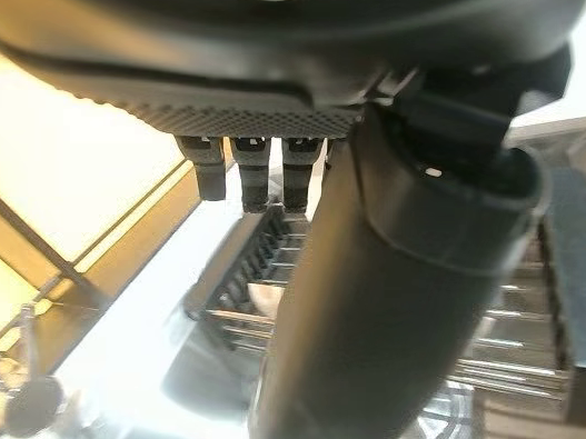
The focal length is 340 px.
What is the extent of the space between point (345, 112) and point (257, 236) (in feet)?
1.204

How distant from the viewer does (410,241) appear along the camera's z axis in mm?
64

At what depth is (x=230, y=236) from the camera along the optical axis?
0.428 m

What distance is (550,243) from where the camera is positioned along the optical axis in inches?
11.13

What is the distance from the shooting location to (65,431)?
0.275 m

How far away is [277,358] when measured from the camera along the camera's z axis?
0.312 feet

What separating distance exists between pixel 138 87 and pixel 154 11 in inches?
0.69

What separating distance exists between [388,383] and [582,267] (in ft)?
0.815

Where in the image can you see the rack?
(255, 269)

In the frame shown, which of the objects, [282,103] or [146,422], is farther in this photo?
[146,422]

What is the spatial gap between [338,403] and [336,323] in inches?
1.14

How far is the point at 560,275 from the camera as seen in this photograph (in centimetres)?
25.7

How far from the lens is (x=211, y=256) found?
1.350 feet

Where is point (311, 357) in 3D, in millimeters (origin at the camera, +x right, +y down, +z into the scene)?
(5, 35, 86)

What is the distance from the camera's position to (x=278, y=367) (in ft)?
0.314

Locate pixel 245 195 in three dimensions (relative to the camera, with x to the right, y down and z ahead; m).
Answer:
(-0.022, -0.011, 0.152)

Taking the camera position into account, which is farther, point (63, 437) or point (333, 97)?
point (63, 437)

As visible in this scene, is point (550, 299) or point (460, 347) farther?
point (550, 299)
